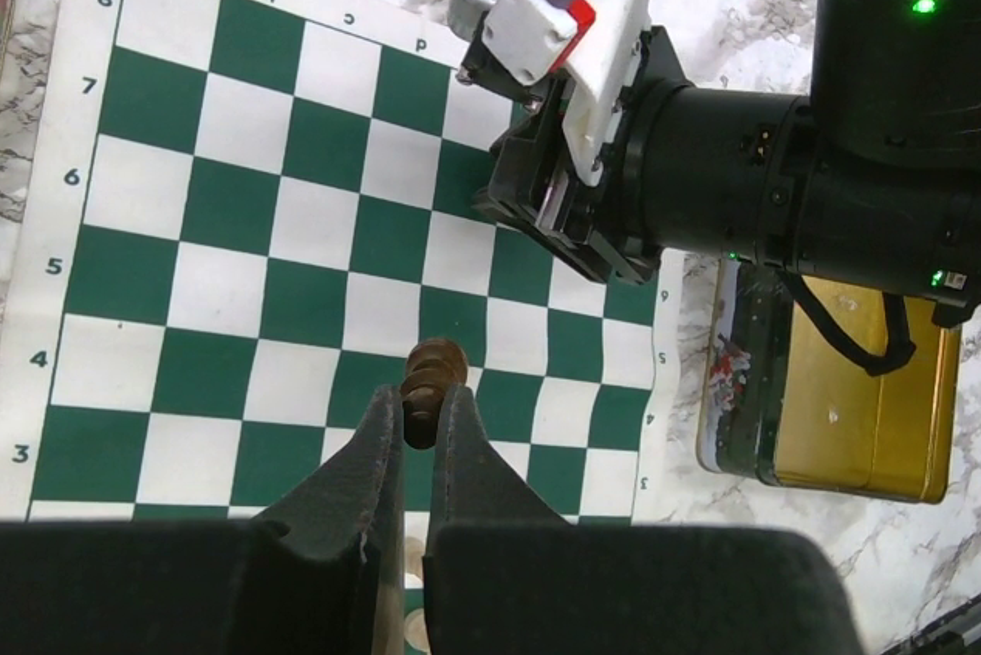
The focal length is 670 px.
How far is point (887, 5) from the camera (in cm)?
14.2
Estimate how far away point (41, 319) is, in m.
0.256
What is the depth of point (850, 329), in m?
0.469
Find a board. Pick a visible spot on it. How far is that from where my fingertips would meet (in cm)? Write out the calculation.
Where the fingertips would meet: pixel (428, 401), depth ≈ 14.9 cm
Board: pixel (263, 246), depth ≈ 29.5 cm
Forward = object depth - fingertip depth = 29.5 - 14.9 = 14.6 cm
Right of the fingertips ≈ -8.0 cm
Down from the fingertips ≈ -4.9 cm
Distance = √(forward² + right² + down²) = √(14.6² + (-8.0)² + (-4.9)²) = 17.4 cm
